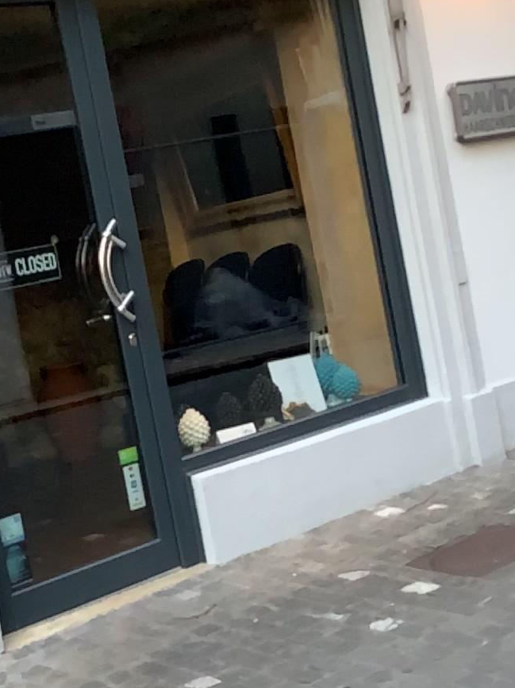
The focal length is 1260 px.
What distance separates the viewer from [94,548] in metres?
4.94

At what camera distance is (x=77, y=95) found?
15.9ft

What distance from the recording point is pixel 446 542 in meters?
4.79

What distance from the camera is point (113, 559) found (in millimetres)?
4907

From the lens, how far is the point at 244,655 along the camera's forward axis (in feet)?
13.0

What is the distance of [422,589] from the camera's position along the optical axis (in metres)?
4.31

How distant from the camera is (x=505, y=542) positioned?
15.3 ft
